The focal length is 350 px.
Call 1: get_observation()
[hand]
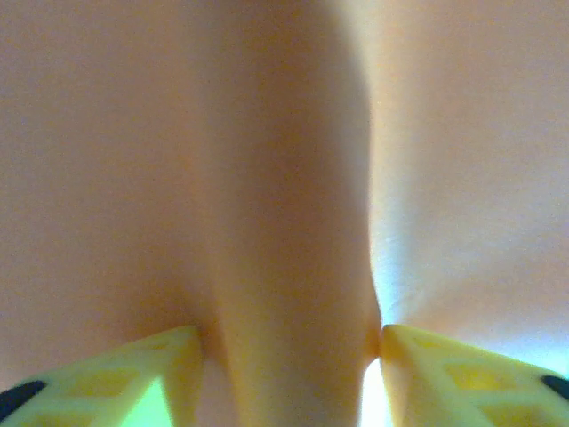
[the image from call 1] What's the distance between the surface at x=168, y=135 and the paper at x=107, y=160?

In the real scene, the surface at x=168, y=135 and the paper at x=107, y=160 are separated by 0.6in, point to point.

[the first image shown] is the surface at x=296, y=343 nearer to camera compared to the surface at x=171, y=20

no

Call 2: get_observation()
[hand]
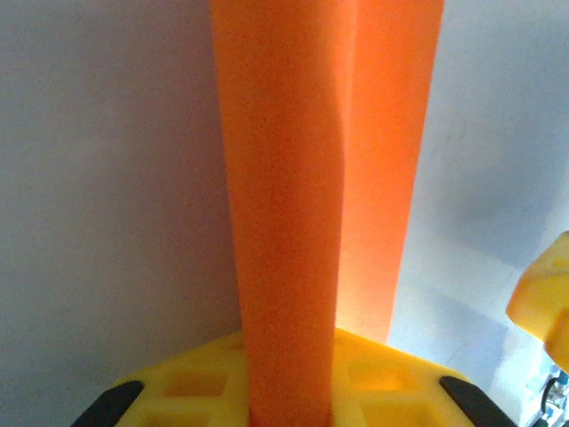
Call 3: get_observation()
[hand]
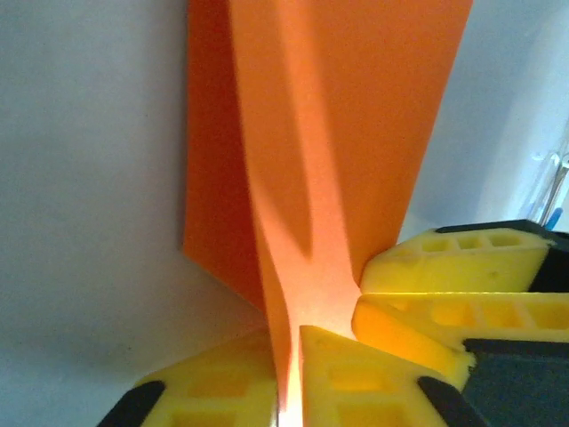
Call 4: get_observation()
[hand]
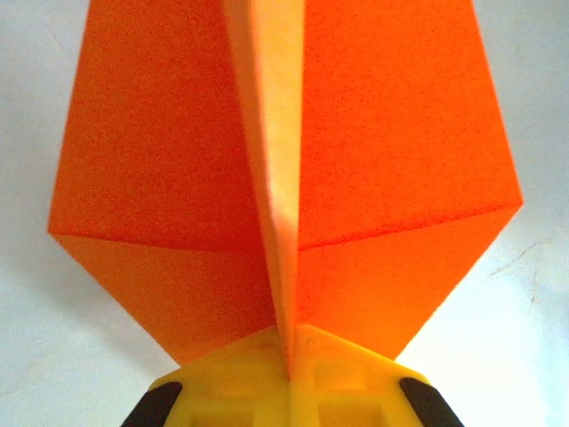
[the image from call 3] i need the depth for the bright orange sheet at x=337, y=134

The bright orange sheet at x=337, y=134 is at a depth of 3.6in.

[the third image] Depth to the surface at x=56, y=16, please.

The estimated depth of the surface at x=56, y=16 from the camera is 1.8in.

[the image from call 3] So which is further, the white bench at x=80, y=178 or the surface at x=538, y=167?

Between the surface at x=538, y=167 and the white bench at x=80, y=178, the one that lies farther from the camera is the surface at x=538, y=167.

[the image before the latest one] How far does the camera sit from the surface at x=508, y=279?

In camera coordinates, the surface at x=508, y=279 has a depth of 4.9in.

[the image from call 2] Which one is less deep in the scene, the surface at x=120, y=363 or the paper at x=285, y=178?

From the camera's viewpoint, the closer of the surface at x=120, y=363 and the paper at x=285, y=178 is the paper at x=285, y=178.

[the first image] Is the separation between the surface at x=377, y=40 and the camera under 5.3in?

yes

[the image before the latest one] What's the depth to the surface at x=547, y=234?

The z-distance from the camera to the surface at x=547, y=234 is 5.1in.

